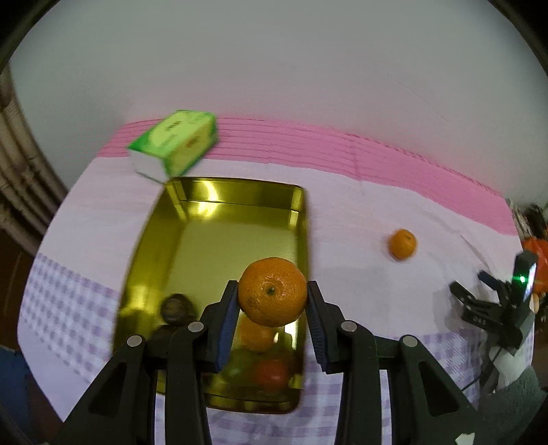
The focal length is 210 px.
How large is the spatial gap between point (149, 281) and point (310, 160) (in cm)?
30.2

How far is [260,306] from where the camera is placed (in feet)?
0.319

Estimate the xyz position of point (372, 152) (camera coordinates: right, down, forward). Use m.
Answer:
(0.200, -0.162, 0.367)

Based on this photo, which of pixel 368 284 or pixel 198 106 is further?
pixel 198 106

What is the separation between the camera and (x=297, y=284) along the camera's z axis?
0.333 ft

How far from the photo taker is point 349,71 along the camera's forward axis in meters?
0.289

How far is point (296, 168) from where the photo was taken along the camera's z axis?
325mm

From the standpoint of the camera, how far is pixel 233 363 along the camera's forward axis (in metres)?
0.174

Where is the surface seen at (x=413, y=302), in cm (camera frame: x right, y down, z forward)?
(17.7, 8.7, 21.3)

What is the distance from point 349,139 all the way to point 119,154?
49.3 cm

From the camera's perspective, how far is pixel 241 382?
16.4 centimetres

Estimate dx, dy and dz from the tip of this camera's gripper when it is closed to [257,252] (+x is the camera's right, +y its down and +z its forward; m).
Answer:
(-0.018, -0.013, 0.111)

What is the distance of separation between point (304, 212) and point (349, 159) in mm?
198

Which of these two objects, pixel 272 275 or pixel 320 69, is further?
pixel 320 69

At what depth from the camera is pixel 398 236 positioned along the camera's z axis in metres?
0.238

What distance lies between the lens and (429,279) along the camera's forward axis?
0.229 meters

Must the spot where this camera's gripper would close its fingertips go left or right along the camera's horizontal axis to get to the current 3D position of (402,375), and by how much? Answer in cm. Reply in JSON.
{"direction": "right", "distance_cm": 4.6}

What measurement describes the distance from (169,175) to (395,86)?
44.6 cm

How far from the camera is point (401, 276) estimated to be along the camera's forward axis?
0.232m

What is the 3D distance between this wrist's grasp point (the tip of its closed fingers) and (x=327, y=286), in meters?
0.113

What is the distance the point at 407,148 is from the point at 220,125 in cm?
43.0

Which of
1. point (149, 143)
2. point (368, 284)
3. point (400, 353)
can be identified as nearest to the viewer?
point (400, 353)

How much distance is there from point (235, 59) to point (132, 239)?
0.366m

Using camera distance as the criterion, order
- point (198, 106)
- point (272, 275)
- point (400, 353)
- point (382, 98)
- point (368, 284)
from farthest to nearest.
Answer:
point (198, 106) → point (382, 98) → point (368, 284) → point (272, 275) → point (400, 353)

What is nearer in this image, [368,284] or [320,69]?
[368,284]

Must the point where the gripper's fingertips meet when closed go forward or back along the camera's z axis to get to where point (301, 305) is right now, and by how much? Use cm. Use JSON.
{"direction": "back", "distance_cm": 2.9}

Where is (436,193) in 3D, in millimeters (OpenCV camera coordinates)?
(328, -80, 325)
